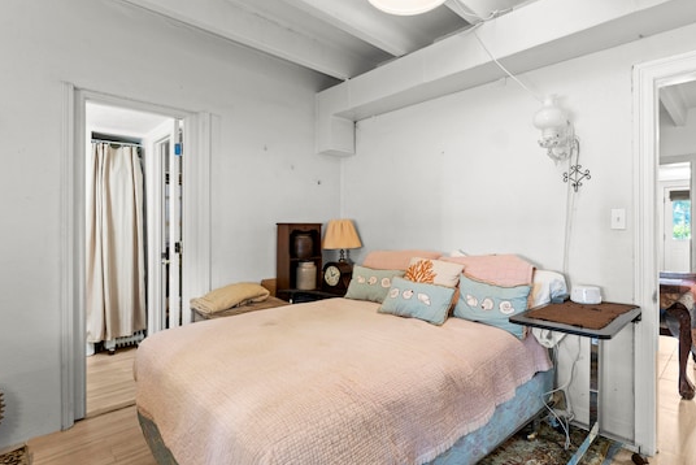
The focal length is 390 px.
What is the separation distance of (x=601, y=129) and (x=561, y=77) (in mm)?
436

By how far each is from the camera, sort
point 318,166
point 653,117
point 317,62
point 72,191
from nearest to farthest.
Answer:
point 653,117 < point 72,191 < point 317,62 < point 318,166

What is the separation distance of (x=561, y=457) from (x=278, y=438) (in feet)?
5.57

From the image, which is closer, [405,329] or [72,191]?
[405,329]

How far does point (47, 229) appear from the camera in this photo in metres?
2.36

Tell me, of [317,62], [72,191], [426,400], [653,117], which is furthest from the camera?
[317,62]

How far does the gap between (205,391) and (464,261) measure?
1813mm

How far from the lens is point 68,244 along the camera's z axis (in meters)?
2.42

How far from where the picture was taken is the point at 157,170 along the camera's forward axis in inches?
157

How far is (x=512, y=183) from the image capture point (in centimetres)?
263

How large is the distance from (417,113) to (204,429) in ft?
9.13

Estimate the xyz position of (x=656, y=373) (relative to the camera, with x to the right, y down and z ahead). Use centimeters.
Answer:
(168, 77, 204)

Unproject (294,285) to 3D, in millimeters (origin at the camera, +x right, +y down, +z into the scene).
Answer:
(-479, 473, 3489)

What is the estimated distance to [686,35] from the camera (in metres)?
1.94

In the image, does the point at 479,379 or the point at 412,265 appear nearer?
the point at 479,379

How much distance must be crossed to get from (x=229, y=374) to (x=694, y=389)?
10.7 ft

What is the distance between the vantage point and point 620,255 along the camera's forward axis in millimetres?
2153

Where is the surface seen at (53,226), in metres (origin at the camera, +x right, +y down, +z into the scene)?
(-1.76, -0.03, 2.37)

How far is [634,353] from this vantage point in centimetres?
210

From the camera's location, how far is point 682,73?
1955 mm

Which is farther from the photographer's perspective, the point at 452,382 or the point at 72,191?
the point at 72,191

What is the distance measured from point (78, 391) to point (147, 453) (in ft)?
2.40

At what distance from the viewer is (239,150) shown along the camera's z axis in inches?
128
